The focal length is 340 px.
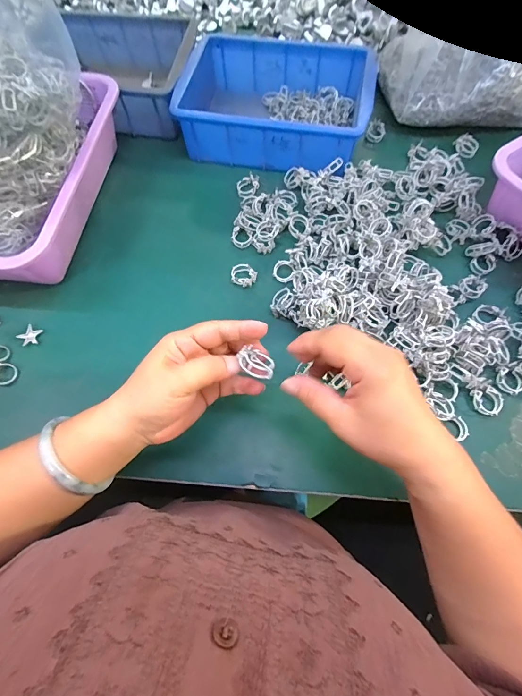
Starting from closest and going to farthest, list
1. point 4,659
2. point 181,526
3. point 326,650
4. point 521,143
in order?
point 4,659 → point 326,650 → point 181,526 → point 521,143

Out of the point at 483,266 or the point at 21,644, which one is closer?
the point at 21,644

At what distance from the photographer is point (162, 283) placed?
0.398 m

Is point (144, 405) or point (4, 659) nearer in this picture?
point (4, 659)

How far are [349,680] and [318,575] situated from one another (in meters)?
0.054

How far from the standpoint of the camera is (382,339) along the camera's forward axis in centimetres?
34.0

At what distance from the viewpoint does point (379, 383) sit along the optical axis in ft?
0.691

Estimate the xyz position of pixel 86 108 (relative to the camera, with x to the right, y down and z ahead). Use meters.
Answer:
(-0.227, -0.311, 0.437)

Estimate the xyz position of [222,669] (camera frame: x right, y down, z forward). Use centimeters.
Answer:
(-1.8, 14.7, 15.4)

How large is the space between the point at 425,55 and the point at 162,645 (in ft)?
2.068

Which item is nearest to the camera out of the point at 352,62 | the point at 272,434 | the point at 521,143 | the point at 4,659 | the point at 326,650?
the point at 4,659

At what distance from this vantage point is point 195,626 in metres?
0.166

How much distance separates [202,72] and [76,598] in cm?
58.3

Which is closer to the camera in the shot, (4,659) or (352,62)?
(4,659)

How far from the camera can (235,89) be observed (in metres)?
0.529

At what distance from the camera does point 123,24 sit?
1.665 ft

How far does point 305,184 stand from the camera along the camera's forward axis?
1.422 ft

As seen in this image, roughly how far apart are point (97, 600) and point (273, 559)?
4.01 inches

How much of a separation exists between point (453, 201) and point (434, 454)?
0.346m

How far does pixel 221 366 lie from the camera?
0.254 metres

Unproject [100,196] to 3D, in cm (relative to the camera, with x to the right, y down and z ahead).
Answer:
(-21.6, -20.4, 45.2)

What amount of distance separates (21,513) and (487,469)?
1.274ft

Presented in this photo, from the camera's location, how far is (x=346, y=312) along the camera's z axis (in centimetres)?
33.8
